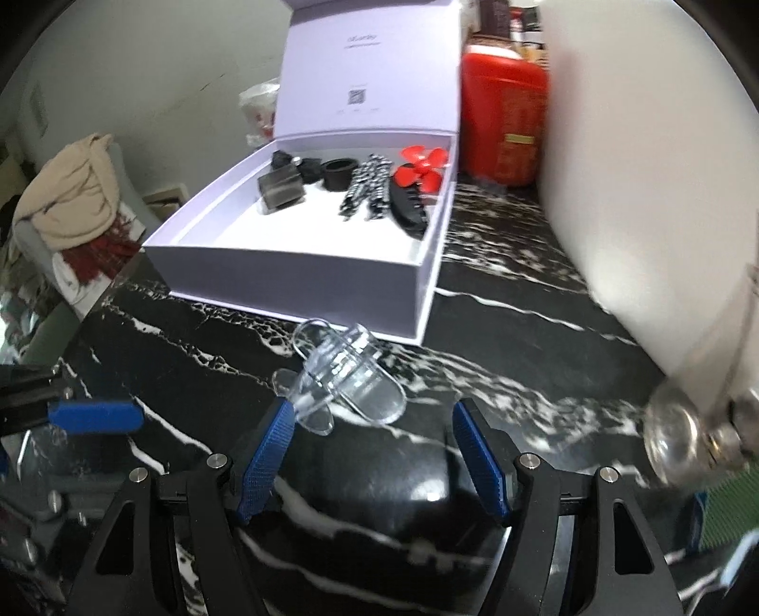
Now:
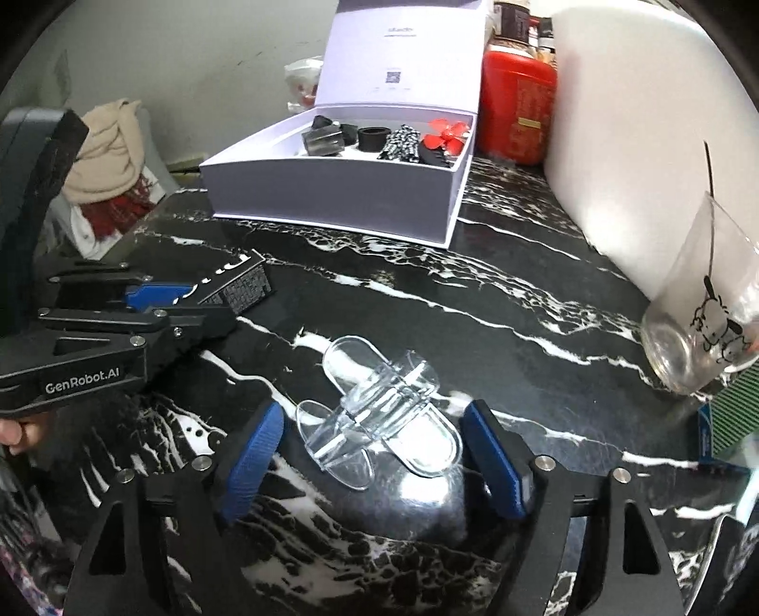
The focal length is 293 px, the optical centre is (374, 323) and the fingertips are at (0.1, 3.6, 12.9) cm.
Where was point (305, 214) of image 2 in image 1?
[258, 302]
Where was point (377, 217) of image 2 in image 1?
[334, 310]
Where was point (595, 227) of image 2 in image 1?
[600, 278]
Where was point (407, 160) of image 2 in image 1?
[373, 214]
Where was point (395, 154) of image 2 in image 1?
[361, 198]
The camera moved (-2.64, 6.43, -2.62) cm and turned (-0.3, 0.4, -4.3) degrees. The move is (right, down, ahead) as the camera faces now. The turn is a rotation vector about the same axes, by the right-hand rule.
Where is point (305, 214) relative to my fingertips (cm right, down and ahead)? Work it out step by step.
Match in image 1: (258, 302)
Lens distortion: too large to triangulate
Depth: about 21.4 cm
Right of the camera: about -5.4 cm
Down from the camera: about -8.5 cm
From the fingertips = (right, down, depth) - fingertips = (-5.4, -8.5, 21.4) - (0.1, 3.6, 12.9) = (-5.5, -12.1, 8.5) cm
Would the fingertips close on that exact spot? no
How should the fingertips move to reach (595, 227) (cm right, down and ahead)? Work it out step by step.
Match in image 1: (600, 278)
Lens distortion: too large to triangulate
Depth: about 19.6 cm
Right of the camera: about 19.7 cm
Down from the camera: about -8.6 cm
From the fingertips = (right, down, depth) - fingertips = (19.7, -8.6, 19.6) - (0.1, 3.6, 12.9) = (19.6, -12.2, 6.7) cm
Would the fingertips close on that exact spot? no
